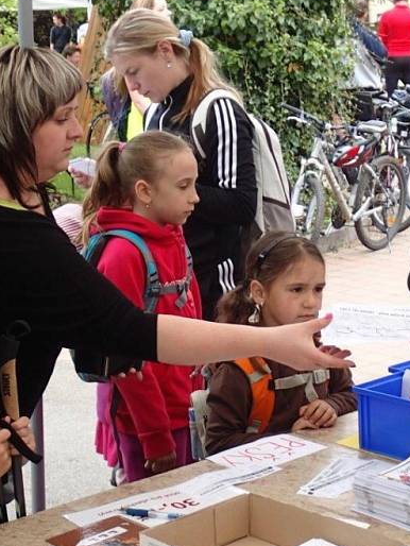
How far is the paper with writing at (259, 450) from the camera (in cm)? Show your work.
Edge pixels: (209, 461), (321, 444)
Real span ≈ 28.9 cm
Span in the image = sqrt((321 - 209)^2 + (461 - 444)^2) = 113 px
Focal length ≈ 1060 px
Depth = focal length * real span / span in the image = 1060 * 28.9 / 113 = 271.1 cm
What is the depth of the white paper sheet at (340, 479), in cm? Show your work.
Edge pixels: (297, 493), (393, 464)
Real span ≈ 23.9 cm
Span in the image = sqrt((393 - 297)^2 + (493 - 464)^2) = 100 px
Depth = focal length * real span / span in the image = 1060 * 23.9 / 100 = 253.3 cm
